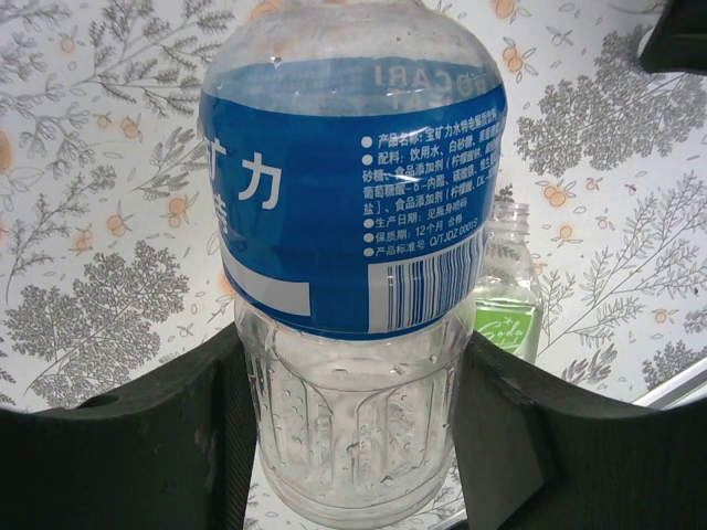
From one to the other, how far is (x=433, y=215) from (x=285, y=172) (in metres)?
0.026

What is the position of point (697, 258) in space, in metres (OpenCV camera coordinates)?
(0.250, -0.005, 0.307)

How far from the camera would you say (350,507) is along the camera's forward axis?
0.122 meters

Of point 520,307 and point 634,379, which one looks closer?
point 520,307

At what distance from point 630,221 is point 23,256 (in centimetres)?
44.0

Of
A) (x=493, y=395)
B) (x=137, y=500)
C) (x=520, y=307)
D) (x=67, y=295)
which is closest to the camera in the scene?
(x=137, y=500)

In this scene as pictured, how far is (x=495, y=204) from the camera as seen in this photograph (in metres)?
0.304

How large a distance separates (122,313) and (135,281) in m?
0.027

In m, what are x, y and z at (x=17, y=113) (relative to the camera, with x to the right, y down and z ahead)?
(-0.234, -0.107, 0.301)

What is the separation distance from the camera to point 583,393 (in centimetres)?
7.7

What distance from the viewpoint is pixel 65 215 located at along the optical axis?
31.1 cm

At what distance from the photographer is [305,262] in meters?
0.077

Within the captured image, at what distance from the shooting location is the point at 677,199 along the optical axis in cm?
30.1

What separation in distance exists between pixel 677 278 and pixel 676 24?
0.169m

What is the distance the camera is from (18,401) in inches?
13.07

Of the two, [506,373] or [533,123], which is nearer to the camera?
[506,373]

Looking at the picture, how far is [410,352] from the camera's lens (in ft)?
0.316
